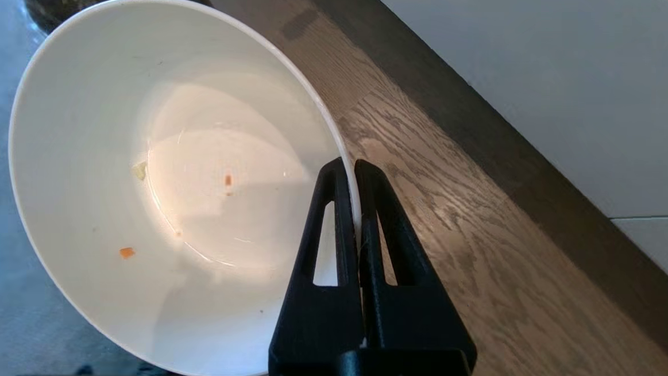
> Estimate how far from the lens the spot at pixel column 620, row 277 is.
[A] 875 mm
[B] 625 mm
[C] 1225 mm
B
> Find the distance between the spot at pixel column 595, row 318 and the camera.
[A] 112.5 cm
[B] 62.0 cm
B
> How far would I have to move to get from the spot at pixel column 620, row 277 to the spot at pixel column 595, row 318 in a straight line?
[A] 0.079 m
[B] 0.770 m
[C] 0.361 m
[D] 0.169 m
A
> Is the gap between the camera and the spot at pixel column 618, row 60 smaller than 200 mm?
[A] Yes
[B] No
B
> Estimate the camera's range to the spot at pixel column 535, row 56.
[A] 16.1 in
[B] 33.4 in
A
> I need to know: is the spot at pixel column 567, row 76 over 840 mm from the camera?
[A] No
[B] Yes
A
